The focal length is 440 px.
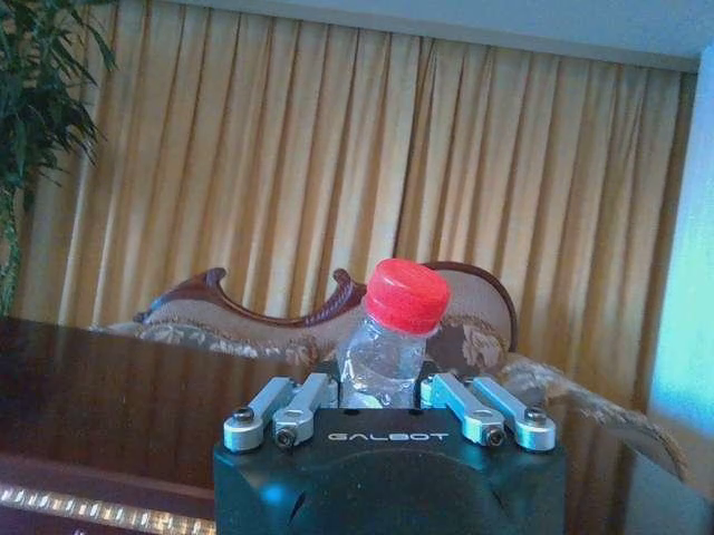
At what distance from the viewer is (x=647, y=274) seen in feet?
8.051

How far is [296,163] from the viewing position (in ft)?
8.208

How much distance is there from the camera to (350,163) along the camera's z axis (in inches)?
98.34

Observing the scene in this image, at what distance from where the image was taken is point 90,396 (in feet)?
1.672

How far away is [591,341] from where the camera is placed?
247.7 centimetres

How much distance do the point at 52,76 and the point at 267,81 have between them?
1.047 m

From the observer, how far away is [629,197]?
8.131 feet

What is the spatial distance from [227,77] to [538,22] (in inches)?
66.41

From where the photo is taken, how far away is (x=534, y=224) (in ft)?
8.201

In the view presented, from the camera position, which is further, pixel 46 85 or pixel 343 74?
pixel 343 74

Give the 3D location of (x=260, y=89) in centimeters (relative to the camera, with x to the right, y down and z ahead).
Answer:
(-53.1, -104.4, 251.2)

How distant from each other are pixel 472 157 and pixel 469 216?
34.0 cm

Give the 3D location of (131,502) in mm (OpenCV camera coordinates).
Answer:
(-184, 193, 359)

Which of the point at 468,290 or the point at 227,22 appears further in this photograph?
the point at 227,22

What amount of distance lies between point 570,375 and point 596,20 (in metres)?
1.807

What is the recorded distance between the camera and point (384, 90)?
2.492 m

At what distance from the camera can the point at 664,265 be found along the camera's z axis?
2437 millimetres

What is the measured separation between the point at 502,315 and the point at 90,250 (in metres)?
2.297

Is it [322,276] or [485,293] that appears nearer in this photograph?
[485,293]

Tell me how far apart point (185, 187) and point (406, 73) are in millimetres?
1428

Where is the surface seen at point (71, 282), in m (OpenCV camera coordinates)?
(-1.632, 0.073, 2.520)
